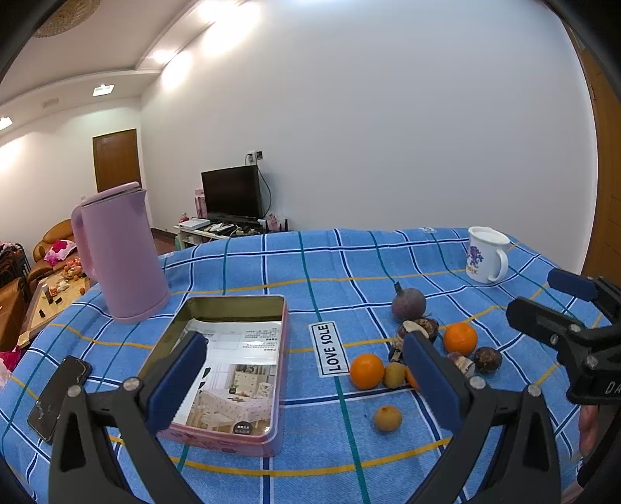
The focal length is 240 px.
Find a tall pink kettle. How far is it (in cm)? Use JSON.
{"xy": [113, 235], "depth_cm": 28.1}
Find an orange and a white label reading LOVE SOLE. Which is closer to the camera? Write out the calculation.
Orange: at (365, 370), depth ≈ 21.7 cm
White label reading LOVE SOLE: at (330, 356), depth ≈ 27.1 cm
Comparison: 21.7 < 27.1
Closer: orange
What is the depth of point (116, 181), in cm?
296.7
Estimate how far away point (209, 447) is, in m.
0.155
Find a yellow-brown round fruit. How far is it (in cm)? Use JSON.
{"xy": [387, 419], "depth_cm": 17.0}
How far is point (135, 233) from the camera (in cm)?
31.3
